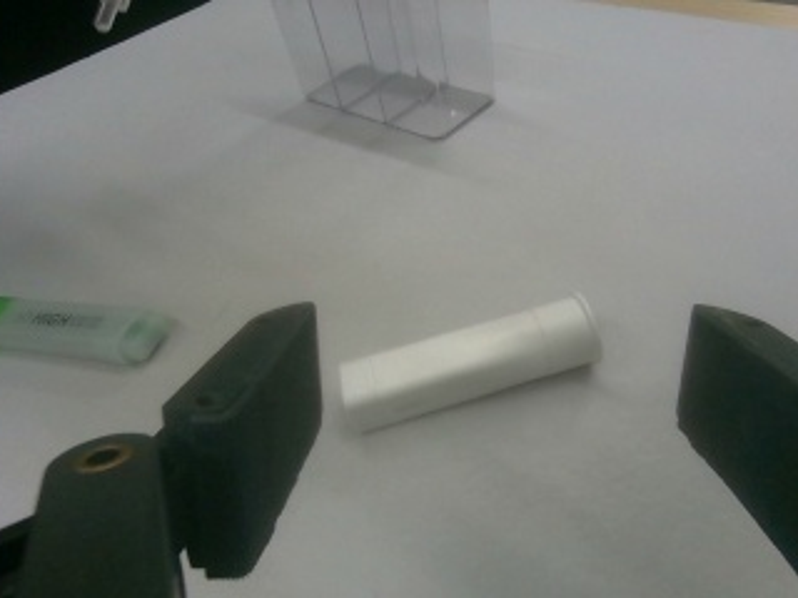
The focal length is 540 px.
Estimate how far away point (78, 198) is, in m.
0.326
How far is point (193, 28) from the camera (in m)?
0.502
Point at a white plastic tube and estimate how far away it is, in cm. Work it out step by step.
Location: (417, 379)
Edges: (344, 400), (595, 326)
Size in the image = sqrt((595 - 344)^2 + (400 - 326)^2) = 262 px
Physical size ≈ 8.8 cm
Depth = focal length * physical size / size in the image = 540 * 8.8 / 262 = 18.1 cm
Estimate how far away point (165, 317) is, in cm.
24.6
